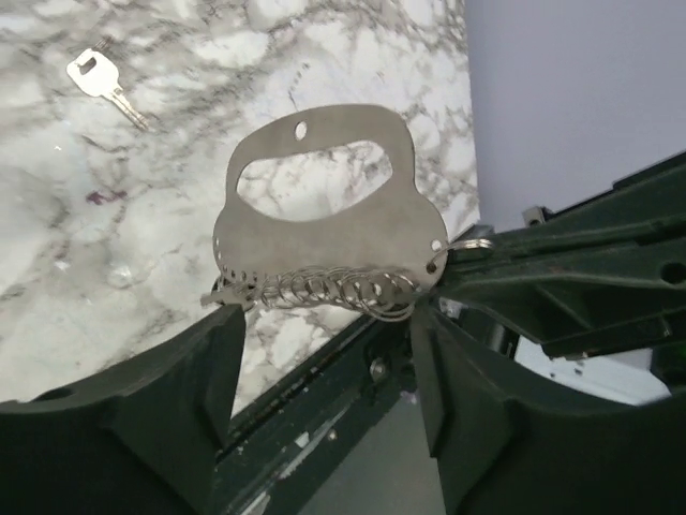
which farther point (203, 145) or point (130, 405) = point (203, 145)
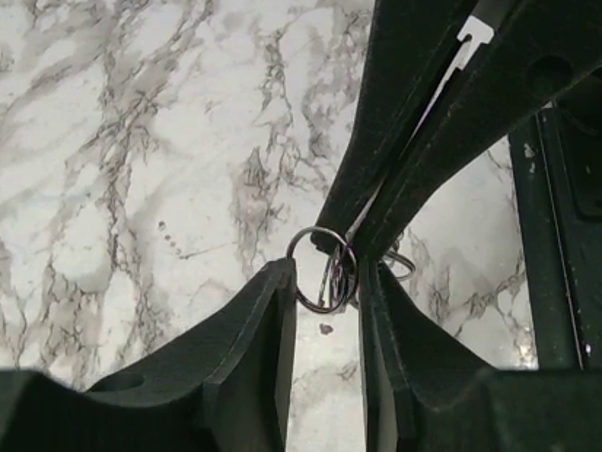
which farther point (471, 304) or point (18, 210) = point (18, 210)
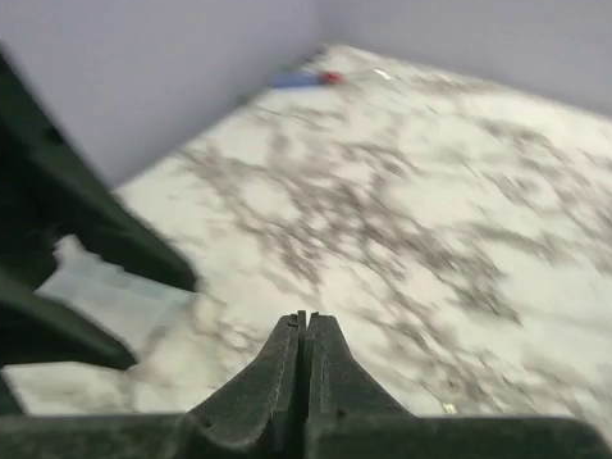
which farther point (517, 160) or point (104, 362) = point (517, 160)
